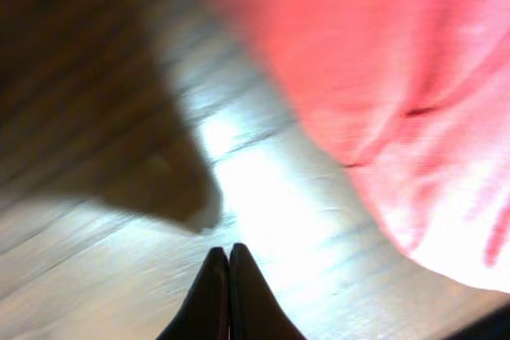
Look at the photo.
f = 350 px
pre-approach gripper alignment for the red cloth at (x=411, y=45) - 4 centimetres right, 6 centimetres up
